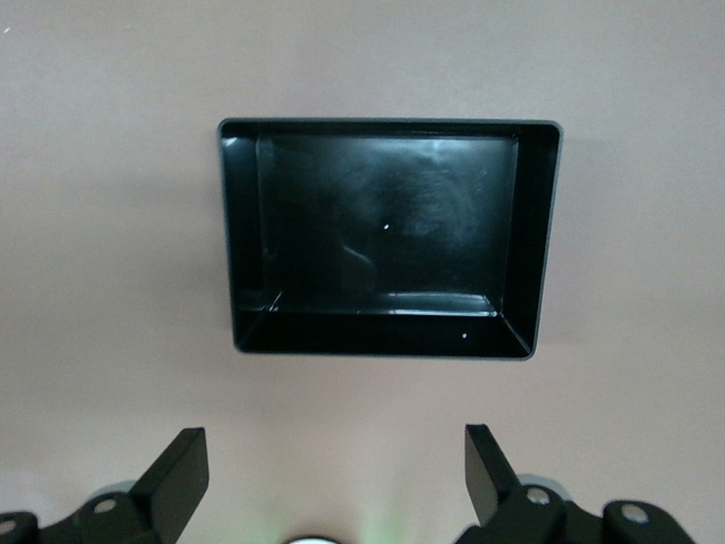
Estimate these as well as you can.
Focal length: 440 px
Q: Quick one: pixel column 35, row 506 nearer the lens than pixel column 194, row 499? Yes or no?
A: No.
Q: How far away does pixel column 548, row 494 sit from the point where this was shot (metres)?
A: 0.103 m.
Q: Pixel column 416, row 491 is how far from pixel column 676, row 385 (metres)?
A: 0.379 m.
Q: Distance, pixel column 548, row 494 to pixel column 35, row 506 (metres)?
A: 0.860 m.
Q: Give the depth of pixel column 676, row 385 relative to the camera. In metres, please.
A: 0.565 m.
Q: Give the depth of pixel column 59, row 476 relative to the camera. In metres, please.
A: 0.660 m.
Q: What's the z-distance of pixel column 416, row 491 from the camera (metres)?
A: 0.634 m.
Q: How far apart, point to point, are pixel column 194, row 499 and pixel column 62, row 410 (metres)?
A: 0.632 m.
